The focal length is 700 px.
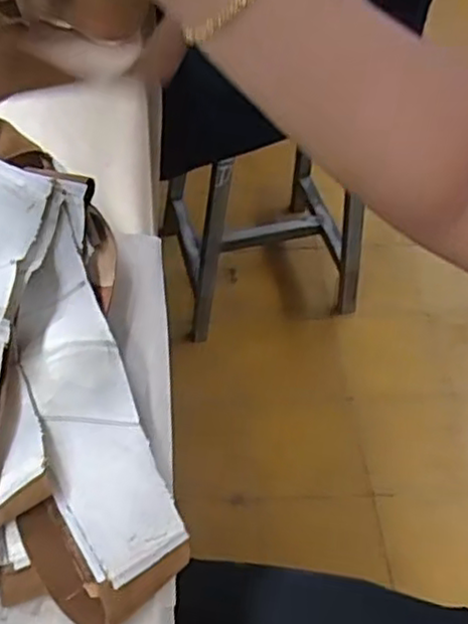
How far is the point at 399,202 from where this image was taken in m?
0.382

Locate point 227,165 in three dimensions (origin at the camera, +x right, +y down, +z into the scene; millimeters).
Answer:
(-14, -235, 1144)

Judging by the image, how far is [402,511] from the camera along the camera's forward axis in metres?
1.253

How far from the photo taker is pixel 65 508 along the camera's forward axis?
1.408ft

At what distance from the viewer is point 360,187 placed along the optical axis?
1.242 ft

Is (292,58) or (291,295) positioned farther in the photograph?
(291,295)

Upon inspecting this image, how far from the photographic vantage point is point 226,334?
1.454 meters

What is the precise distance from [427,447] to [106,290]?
0.956 m

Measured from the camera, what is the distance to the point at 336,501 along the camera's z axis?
1243 millimetres

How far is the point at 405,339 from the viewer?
144.9cm

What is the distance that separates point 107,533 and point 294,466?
2.885 feet

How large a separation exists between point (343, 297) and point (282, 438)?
13.60 inches

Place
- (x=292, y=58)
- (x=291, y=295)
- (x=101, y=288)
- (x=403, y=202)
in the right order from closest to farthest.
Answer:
1. (x=292, y=58)
2. (x=403, y=202)
3. (x=101, y=288)
4. (x=291, y=295)

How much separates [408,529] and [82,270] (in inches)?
35.81

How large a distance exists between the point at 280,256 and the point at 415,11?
2.204 ft

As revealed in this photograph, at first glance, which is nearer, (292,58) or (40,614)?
(292,58)

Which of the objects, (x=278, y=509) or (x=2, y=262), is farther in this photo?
(x=278, y=509)

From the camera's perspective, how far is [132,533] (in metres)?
0.429

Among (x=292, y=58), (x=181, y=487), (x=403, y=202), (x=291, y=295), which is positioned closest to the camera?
(x=292, y=58)

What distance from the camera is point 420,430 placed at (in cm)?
135.9

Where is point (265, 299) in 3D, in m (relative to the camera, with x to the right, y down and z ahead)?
(0.060, -0.024, 1.504)

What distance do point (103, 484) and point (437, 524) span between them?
938 mm

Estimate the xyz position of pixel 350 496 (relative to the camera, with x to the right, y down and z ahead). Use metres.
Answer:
(0.199, 0.326, 1.254)
